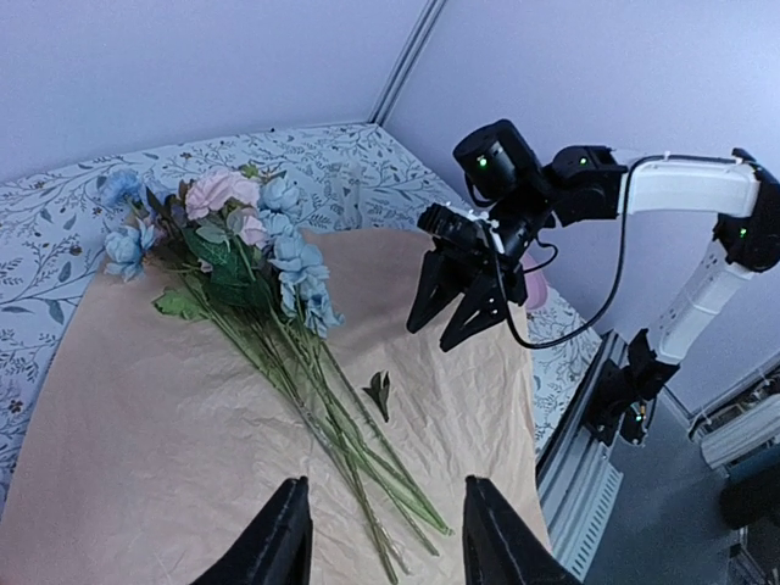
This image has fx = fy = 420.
Q1. From the tips of the fingers, how far forward along the approach axis is the leaf near (174,304)? In inches, please.
A1. 11.7 inches

Q2. What is the distance that the fingertips are from the blue bloom near (128,243)? In inches, please.
A2. 14.5 inches

Q3. Right or left: which way to slide the gripper toward the leaf near (174,304)?
A3. left

